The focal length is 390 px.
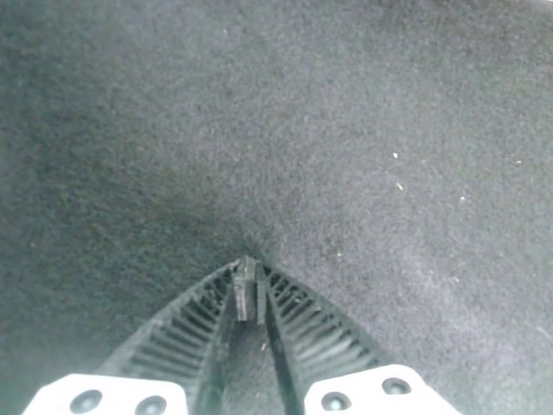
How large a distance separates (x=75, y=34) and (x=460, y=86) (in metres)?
0.13

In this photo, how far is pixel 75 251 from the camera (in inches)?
4.90

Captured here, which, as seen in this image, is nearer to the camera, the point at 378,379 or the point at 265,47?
the point at 378,379

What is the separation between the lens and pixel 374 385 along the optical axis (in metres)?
0.08

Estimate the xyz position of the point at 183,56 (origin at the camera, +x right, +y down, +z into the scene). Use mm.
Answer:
(-28, -45, 124)

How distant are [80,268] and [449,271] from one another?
0.12 meters

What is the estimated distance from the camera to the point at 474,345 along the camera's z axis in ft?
0.45

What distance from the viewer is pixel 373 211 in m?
0.13

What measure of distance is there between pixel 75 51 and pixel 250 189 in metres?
0.07

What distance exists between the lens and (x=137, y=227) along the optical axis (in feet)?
0.42

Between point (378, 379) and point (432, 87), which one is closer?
point (378, 379)

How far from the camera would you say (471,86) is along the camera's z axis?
137 millimetres

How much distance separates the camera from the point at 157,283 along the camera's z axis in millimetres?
128

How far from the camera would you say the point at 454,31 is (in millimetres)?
136

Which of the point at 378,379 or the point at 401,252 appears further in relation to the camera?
the point at 401,252

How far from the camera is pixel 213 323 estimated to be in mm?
104

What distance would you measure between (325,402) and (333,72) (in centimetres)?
9.8

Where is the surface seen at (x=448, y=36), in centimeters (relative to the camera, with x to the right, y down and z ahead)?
(6.1, -5.7, 13.5)

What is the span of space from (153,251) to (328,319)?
61 millimetres

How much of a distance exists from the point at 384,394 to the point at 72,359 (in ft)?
0.31

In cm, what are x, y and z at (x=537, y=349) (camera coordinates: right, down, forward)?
(9.5, 5.3, 13.9)
